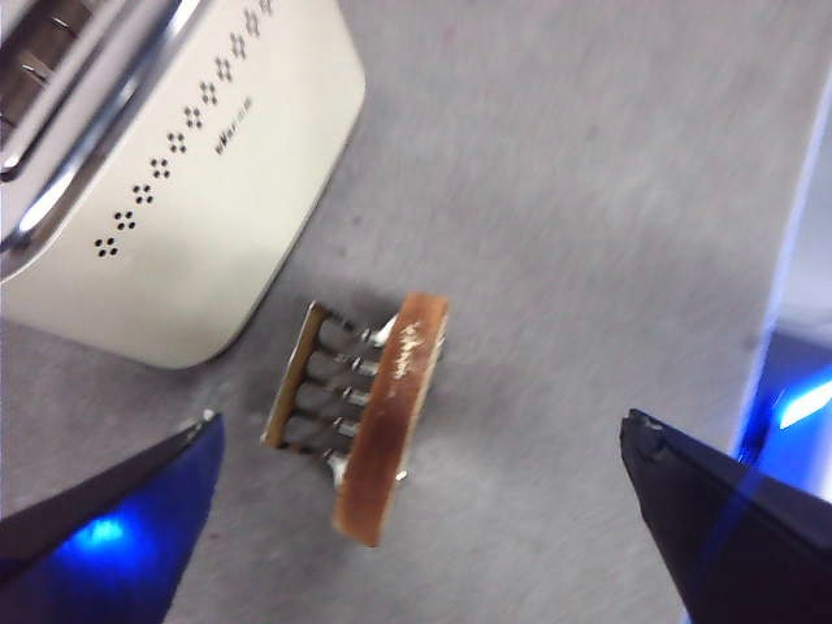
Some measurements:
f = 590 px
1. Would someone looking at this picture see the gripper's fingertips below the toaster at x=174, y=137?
yes
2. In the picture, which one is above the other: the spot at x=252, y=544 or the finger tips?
the finger tips
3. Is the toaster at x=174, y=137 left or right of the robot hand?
left
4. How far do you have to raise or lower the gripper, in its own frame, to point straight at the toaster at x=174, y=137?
up: 0.053 m
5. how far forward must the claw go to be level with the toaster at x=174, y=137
0.150 m
